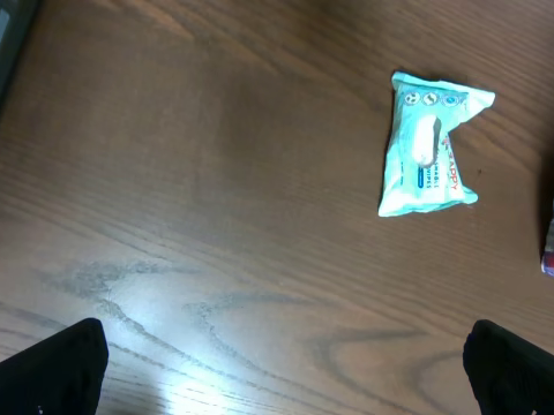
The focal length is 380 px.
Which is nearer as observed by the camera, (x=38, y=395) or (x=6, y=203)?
(x=38, y=395)

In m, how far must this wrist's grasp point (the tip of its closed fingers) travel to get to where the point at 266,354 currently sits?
0.252

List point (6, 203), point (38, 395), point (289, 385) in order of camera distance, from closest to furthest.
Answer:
point (38, 395), point (6, 203), point (289, 385)

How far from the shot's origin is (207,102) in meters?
0.316

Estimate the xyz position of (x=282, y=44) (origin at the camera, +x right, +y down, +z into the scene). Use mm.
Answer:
(5, -142, 325)

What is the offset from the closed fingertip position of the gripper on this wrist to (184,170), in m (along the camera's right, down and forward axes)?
(-0.078, -0.065, 0.219)

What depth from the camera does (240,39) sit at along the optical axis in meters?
0.319

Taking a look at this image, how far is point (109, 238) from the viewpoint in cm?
30.5

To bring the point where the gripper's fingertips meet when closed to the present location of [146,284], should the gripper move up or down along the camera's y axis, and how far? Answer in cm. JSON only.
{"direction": "down", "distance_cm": 2.9}

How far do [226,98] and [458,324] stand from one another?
304 mm

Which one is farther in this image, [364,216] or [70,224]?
[364,216]

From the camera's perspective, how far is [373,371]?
345 millimetres

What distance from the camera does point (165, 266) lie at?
0.313 meters

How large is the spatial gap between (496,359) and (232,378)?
28.3cm

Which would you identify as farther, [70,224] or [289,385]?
[289,385]

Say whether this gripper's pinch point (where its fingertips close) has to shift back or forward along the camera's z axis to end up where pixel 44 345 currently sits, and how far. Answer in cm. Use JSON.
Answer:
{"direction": "back", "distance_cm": 1.9}

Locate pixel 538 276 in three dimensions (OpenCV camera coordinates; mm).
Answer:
(266, 70, 372)

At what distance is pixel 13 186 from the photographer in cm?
29.3

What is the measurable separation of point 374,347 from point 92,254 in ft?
0.851

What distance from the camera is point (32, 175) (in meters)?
0.295

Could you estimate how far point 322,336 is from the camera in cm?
33.6

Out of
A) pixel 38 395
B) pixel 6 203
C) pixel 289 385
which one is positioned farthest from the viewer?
pixel 289 385

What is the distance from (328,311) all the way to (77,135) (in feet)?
0.844

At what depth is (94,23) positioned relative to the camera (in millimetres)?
301

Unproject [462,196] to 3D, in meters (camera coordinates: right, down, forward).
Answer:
(0.175, -0.010, 0.348)

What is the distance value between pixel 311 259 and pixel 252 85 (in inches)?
6.29

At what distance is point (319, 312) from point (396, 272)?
8.2 cm
